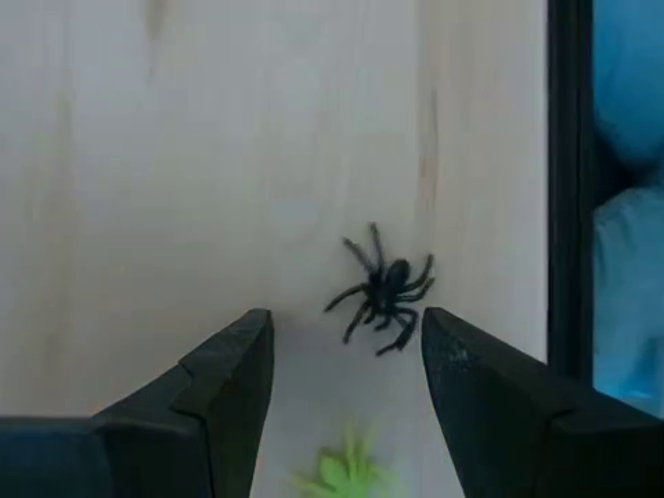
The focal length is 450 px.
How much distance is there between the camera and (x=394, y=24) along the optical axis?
0.436 feet

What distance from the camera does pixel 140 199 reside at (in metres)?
0.102

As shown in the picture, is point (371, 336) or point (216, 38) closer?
point (216, 38)

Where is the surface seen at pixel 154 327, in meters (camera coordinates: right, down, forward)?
(-0.041, 0.018, 0.102)

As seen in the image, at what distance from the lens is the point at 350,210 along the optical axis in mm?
127

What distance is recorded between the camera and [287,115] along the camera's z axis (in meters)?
0.118

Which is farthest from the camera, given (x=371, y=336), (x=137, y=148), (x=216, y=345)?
(x=371, y=336)

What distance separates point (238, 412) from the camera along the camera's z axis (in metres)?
0.072

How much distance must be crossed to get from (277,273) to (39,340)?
56mm

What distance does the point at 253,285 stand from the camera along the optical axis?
0.114 meters

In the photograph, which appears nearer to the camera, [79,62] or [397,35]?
[79,62]

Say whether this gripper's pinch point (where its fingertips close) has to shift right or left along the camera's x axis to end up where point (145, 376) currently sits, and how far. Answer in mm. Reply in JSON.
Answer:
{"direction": "left", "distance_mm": 48}

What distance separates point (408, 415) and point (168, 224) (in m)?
0.090

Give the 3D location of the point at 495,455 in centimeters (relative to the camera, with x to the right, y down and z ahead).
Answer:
(2.7, 3.4, 7.4)

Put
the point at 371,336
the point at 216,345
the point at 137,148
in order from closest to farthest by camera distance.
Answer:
the point at 216,345, the point at 137,148, the point at 371,336

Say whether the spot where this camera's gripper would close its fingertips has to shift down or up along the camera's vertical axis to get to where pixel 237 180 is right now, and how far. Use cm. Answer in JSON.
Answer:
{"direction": "up", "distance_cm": 3.7}

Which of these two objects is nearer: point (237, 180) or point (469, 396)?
point (469, 396)

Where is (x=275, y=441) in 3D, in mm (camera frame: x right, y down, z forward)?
(-15, 51, 117)

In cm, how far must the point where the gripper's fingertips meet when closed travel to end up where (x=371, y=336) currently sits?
2.2

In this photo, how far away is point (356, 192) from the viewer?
12.7 cm

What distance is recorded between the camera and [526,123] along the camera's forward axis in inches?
6.20

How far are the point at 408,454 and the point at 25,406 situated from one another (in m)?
0.104

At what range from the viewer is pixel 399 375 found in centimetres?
13.5

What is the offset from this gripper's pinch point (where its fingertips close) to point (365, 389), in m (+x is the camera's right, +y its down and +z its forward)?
(0.005, 0.020, 0.020)

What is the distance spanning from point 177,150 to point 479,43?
104 millimetres

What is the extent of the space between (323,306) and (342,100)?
57 millimetres

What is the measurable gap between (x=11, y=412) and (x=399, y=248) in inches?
4.09
